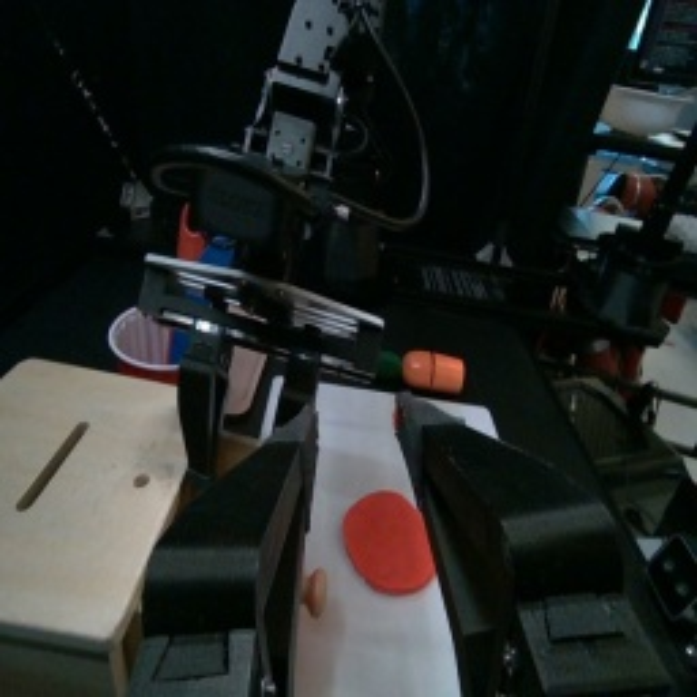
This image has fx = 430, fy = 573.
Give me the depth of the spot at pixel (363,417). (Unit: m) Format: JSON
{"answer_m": 0.485}
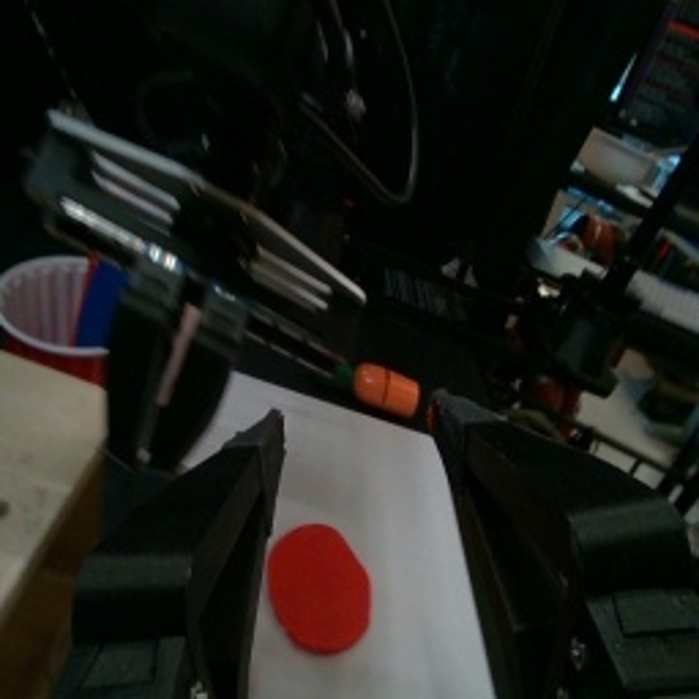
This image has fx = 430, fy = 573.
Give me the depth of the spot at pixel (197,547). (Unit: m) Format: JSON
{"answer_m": 0.074}
